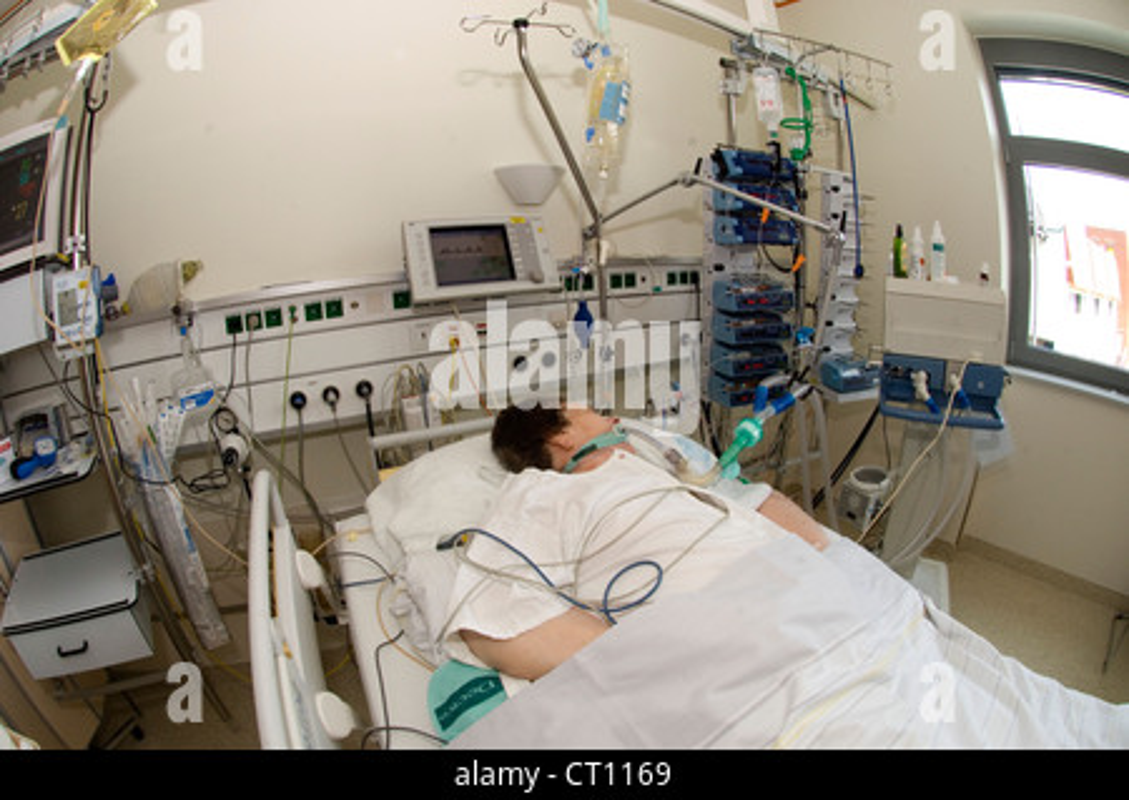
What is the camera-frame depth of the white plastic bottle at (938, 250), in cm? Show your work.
Opposite edges: (938, 221), (937, 280)
Real size across the line of sight ≈ 19.8 cm
Size in the image = √((938 - 937)² + (280 - 221)²) = 59 px
Focal length ≈ 540 px
Depth = focal length · real size / size in the image = 540 · 19.8 / 59 = 181.2 cm
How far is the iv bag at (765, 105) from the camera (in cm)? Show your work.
Opposite edges: (763, 66), (772, 135)
Real size across the line of sight ≈ 26.4 cm
Size in the image = √((772 - 763)² + (135 - 66)²) = 70 px
Depth = focal length · real size / size in the image = 540 · 26.4 / 70 = 203.7 cm
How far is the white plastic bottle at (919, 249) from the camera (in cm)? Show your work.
Opposite edges: (916, 225), (919, 280)
Real size across the line of sight ≈ 18.2 cm
Size in the image = √((919 - 916)² + (280 - 225)²) = 55 px
Depth = focal length · real size / size in the image = 540 · 18.2 / 55 = 178.7 cm
